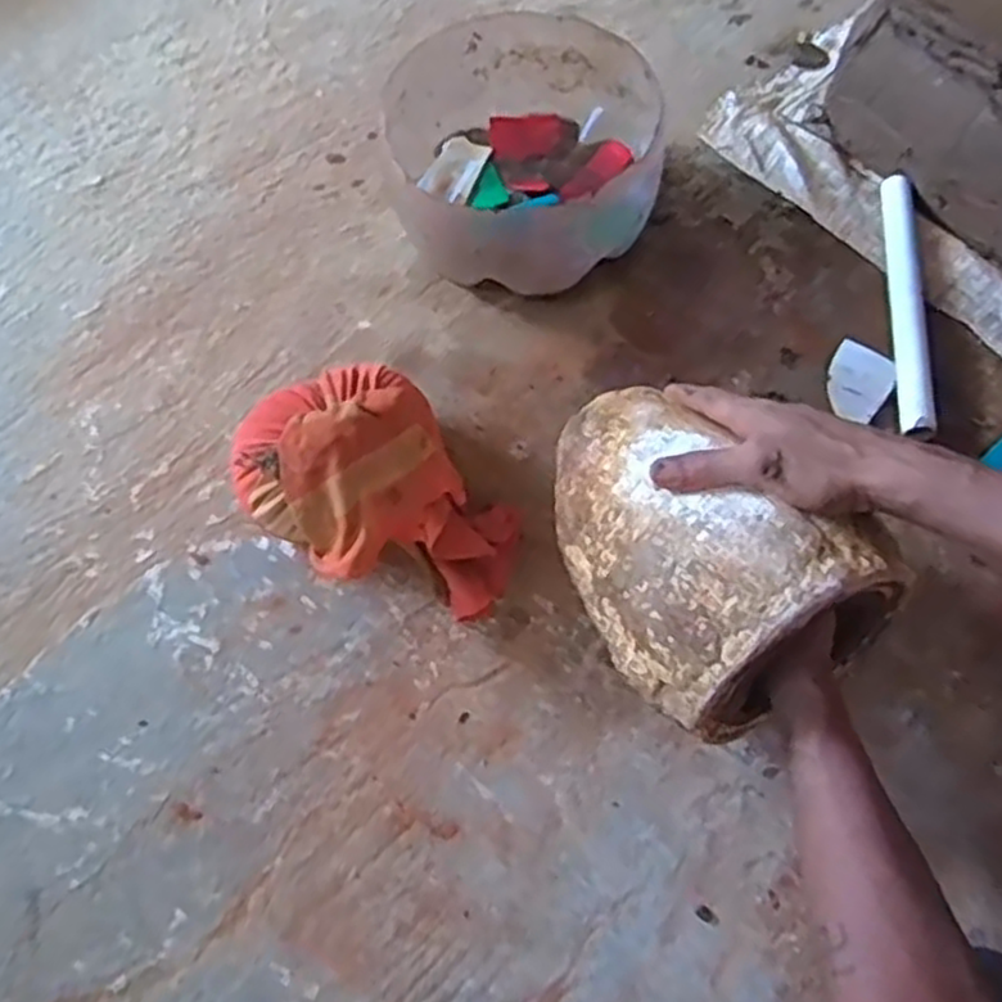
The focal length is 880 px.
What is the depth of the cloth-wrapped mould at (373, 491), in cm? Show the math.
Edge pixels: (274, 391), (489, 607)
Physical size ≈ 22.6 cm
Apparent size = √((489 − 274)² + (607 − 391)²) = 305 px
Depth = focal length × physical size ÷ apparent size = 880 × 22.6 ÷ 305 = 65.2 cm
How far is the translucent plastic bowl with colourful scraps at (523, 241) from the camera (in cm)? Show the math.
Edge pixels: (383, 153), (665, 153)
Physical size ≈ 25.5 cm
Apparent size = 665 − 383 = 282 px
Depth = focal length × physical size ÷ apparent size = 880 × 25.5 ÷ 282 = 79.6 cm
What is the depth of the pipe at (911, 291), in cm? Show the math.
Edge pixels: (896, 174), (919, 437)
Physical size ≈ 22.9 cm
Apparent size = √((919 − 896)² + (437 − 174)²) = 264 px
Depth = focal length × physical size ÷ apparent size = 880 × 22.9 ÷ 264 = 76.3 cm
